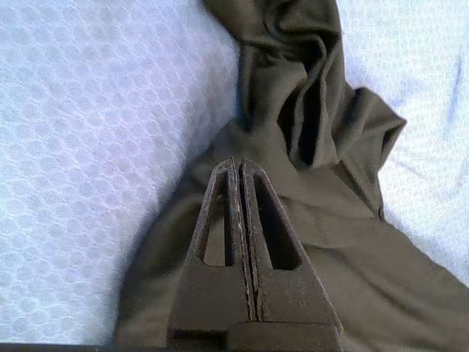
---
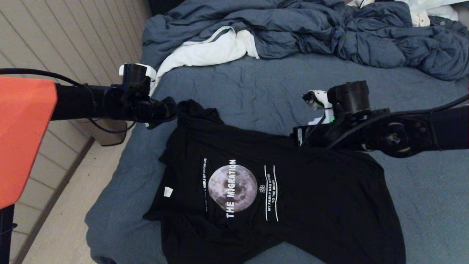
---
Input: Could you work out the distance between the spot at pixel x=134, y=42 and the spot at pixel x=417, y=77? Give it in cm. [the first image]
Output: About 22.0cm.
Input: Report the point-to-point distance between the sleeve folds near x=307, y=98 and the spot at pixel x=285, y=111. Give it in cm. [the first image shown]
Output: Straight line: 1.4cm.
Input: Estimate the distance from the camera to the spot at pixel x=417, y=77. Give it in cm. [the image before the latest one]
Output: It's 26.0cm away.
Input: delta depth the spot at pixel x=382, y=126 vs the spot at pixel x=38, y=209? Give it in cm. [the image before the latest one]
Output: by 8.0cm
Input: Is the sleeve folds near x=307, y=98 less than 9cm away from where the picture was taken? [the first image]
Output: No.
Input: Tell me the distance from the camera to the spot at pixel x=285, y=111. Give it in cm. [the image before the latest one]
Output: That's 18.8cm.
